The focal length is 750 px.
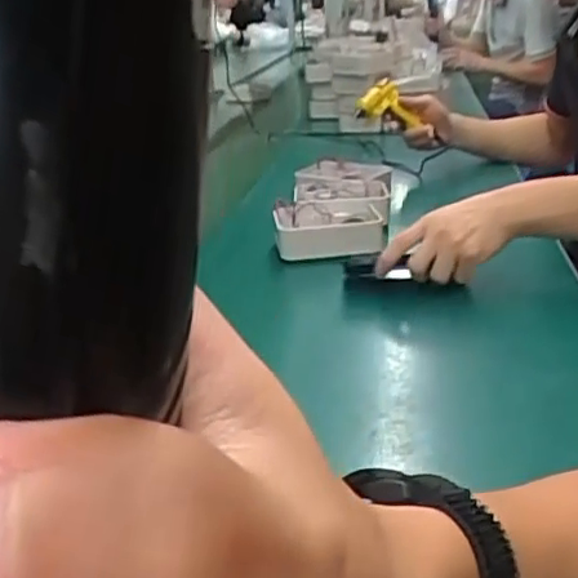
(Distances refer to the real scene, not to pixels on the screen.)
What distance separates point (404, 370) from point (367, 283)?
7.31 inches

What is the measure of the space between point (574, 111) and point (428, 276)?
0.428 m

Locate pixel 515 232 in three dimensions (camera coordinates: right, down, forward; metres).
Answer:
(0.229, -0.057, 0.747)

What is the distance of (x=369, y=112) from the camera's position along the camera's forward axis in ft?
3.813

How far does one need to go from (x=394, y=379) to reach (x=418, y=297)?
0.557 ft

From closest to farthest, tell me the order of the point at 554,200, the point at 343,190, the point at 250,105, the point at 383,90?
the point at 554,200
the point at 343,190
the point at 383,90
the point at 250,105

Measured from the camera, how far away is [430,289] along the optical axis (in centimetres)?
76.0

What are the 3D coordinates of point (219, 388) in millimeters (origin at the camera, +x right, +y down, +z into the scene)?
(-11, 16, 117)

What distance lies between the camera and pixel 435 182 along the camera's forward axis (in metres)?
1.227

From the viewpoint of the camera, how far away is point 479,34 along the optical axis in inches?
100.56

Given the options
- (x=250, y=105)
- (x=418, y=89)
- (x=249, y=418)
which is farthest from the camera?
(x=250, y=105)

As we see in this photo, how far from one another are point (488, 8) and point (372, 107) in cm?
162.9

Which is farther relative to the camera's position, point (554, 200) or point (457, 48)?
point (457, 48)

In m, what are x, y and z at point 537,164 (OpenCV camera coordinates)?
(0.447, -0.224, 1.333)

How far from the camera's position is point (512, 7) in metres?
2.509

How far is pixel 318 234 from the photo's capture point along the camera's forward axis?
33.91 inches

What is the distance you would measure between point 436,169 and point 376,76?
42.6 centimetres

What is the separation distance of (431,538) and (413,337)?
0.522 meters

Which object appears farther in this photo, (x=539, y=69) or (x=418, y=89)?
(x=539, y=69)

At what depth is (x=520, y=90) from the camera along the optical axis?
2548 mm

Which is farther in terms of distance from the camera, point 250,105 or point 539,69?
point 539,69

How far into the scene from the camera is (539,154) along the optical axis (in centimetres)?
133.1

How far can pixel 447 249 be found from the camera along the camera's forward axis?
2.397 ft
